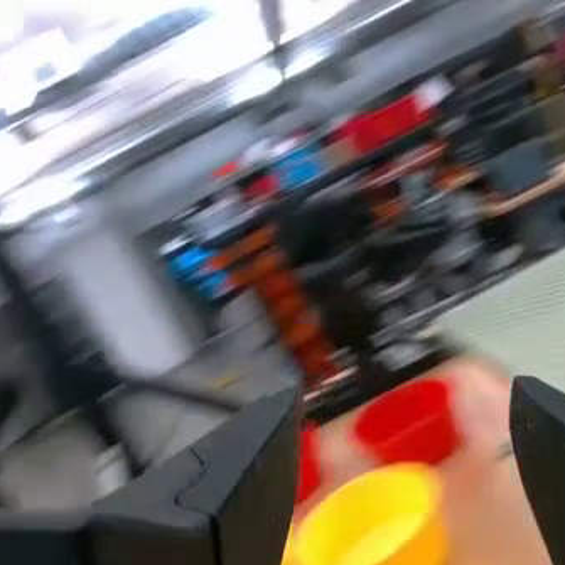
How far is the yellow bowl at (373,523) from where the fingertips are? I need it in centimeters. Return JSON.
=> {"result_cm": 37.3}
